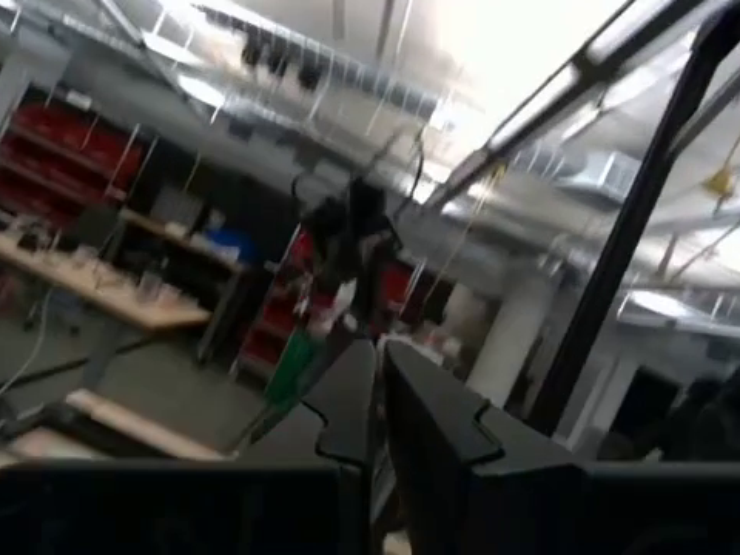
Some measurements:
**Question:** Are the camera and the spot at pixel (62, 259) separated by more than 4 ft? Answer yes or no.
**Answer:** yes

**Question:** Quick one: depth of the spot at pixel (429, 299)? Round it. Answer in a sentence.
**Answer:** The spot at pixel (429, 299) sits about 16 ft away.

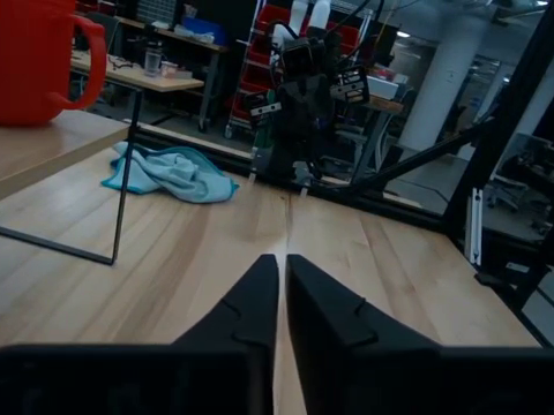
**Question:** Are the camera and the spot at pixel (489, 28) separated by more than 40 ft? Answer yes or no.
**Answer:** no

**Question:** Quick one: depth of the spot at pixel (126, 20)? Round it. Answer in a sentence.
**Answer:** The spot at pixel (126, 20) sits about 13 ft away.

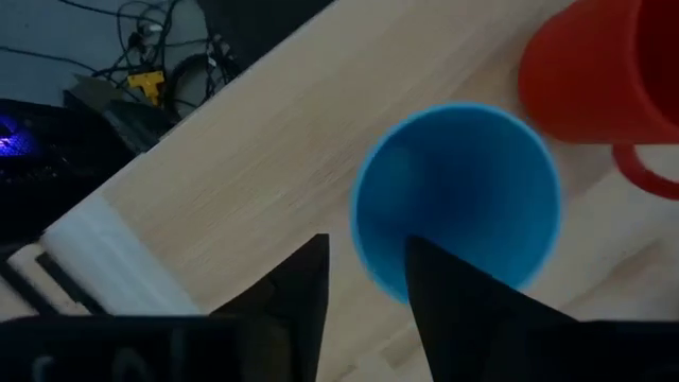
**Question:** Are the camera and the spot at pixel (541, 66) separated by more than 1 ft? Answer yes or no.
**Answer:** no

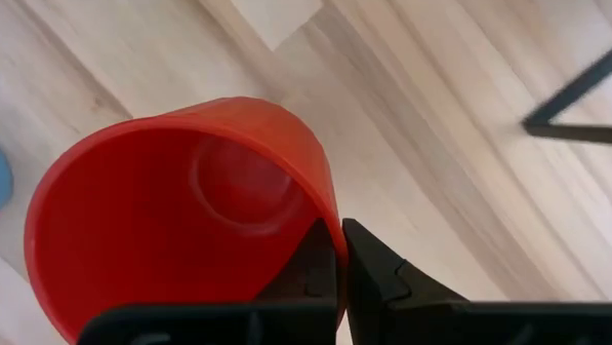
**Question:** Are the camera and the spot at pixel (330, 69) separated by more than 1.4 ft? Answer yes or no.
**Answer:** no

